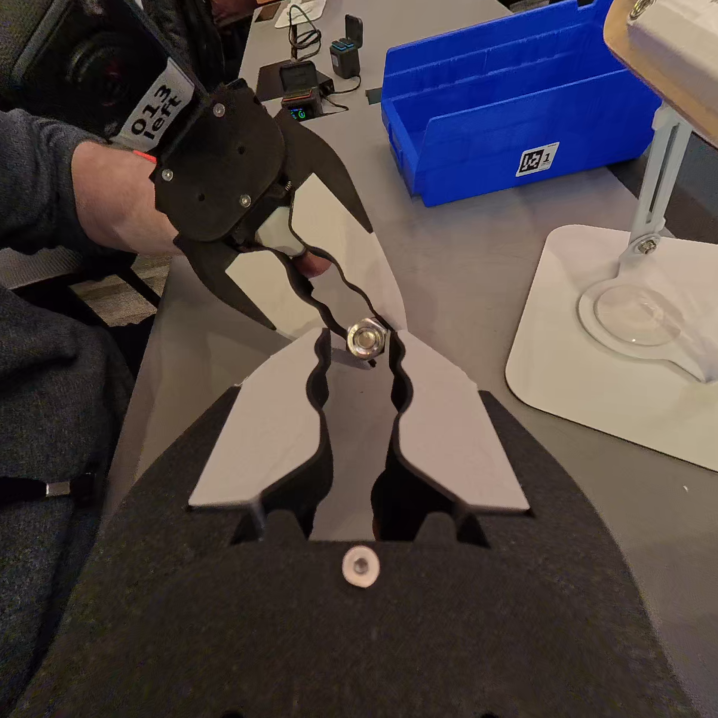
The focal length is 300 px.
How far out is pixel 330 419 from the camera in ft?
0.88

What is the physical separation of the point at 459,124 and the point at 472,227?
10.3cm

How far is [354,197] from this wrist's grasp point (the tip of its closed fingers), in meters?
0.07

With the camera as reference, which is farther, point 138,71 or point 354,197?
point 354,197

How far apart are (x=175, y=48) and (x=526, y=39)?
73.77 inches

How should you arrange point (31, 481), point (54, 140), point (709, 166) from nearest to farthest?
point (31, 481)
point (54, 140)
point (709, 166)

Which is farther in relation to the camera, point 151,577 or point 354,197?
point 354,197

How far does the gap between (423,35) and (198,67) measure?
137.7 cm

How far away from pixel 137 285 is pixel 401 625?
0.92m

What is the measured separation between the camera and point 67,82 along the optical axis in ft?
0.28

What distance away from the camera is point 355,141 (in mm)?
497

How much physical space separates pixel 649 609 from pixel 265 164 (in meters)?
0.33

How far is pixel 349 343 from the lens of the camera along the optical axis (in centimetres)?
13.1

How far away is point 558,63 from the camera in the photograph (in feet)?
1.41

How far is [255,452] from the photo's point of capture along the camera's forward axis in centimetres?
7.2

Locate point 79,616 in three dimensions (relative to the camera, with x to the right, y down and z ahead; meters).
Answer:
(-0.043, 0.039, 0.046)

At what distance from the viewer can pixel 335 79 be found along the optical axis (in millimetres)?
752

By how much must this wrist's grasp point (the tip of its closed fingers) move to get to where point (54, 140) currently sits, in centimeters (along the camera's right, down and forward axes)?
(-28.1, -19.0, 13.4)

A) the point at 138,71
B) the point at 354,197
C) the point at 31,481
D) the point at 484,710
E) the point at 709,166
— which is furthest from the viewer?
the point at 709,166

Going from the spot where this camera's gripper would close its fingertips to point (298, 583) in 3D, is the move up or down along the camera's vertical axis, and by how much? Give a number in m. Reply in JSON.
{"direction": "down", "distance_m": 0.046}

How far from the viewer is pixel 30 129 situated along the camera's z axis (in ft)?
0.90

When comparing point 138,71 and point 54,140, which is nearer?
point 138,71

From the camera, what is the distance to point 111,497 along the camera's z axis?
0.859 feet

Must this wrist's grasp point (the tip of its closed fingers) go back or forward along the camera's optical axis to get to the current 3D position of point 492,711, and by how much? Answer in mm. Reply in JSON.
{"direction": "back", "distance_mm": 106}

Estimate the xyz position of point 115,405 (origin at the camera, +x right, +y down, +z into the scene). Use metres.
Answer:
(-0.250, 0.048, 0.310)

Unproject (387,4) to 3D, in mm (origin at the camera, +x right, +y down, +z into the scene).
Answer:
(91, -1148, 975)

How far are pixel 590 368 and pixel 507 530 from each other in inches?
9.92
